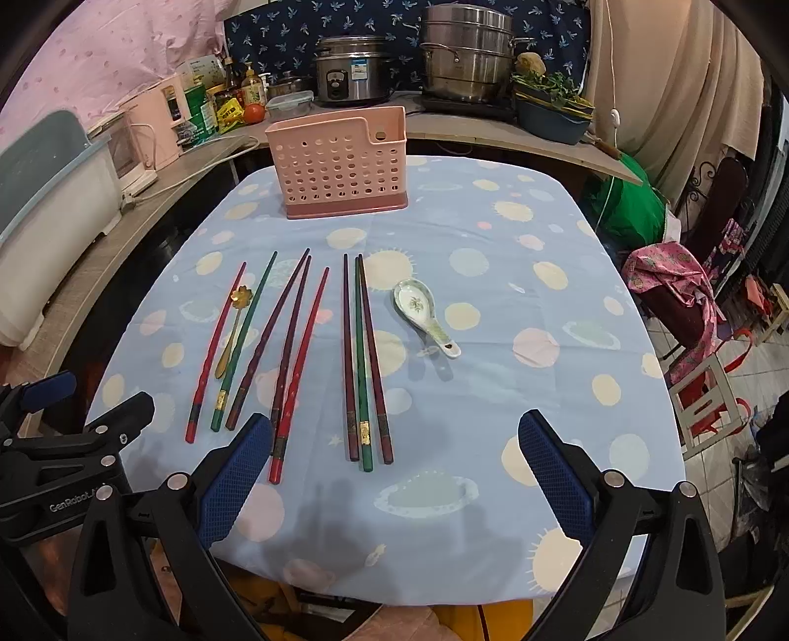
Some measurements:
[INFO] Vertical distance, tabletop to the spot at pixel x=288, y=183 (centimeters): 6
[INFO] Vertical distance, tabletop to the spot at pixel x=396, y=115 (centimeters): 13
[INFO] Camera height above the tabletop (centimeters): 23
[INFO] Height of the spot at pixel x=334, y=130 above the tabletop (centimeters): 13
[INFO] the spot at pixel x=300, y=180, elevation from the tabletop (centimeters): 6
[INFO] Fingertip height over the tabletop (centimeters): 11
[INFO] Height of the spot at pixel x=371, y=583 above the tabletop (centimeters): 0
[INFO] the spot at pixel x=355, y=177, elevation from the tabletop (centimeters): 6
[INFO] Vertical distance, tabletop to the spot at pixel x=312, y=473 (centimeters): 0
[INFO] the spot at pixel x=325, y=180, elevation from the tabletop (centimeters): 6
